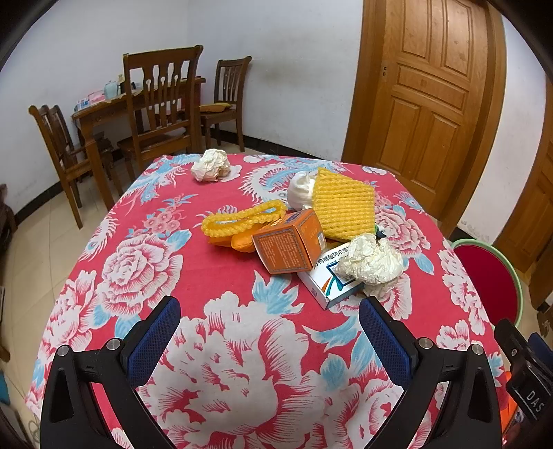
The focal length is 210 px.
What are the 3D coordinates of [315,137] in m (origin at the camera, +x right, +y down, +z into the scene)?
(0.331, -0.754, 1.492)

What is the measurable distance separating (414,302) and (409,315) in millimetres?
22

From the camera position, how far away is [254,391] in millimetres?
132

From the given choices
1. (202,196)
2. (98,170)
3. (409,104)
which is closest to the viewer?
(202,196)

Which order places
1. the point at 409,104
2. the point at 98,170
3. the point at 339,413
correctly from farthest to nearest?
the point at 409,104
the point at 98,170
the point at 339,413

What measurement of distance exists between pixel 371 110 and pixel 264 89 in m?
0.88

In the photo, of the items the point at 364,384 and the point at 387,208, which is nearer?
the point at 364,384

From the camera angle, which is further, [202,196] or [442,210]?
[442,210]

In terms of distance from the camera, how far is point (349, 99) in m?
1.15

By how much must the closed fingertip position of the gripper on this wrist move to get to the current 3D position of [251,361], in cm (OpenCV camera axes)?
(-1.6, 6.5, 2.0)

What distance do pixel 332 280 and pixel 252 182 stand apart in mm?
231

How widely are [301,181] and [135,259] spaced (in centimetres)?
22.2

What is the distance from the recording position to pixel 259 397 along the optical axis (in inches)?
5.02

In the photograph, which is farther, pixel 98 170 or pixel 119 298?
pixel 98 170

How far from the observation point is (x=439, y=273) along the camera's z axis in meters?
0.23

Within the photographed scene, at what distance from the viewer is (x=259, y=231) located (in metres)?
0.20

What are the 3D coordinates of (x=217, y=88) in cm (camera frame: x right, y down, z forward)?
(-50.8, -139.6, 161.3)

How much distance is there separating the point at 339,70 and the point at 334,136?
50.8 cm

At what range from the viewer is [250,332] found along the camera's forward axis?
0.17 meters

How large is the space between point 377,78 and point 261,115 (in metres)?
1.02

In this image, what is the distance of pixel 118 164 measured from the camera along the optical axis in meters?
1.75

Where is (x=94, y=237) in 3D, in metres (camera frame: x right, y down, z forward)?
(-0.259, 0.001, 0.233)

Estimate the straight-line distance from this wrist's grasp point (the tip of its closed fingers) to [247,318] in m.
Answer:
0.07

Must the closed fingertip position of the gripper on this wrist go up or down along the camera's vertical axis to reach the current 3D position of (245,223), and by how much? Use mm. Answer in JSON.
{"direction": "up", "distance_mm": 47}

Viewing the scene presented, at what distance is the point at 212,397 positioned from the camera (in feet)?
0.41

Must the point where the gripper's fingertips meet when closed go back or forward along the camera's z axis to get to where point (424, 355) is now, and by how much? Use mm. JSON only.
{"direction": "back", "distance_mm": 76}

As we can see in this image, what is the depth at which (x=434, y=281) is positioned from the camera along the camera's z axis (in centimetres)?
21.5
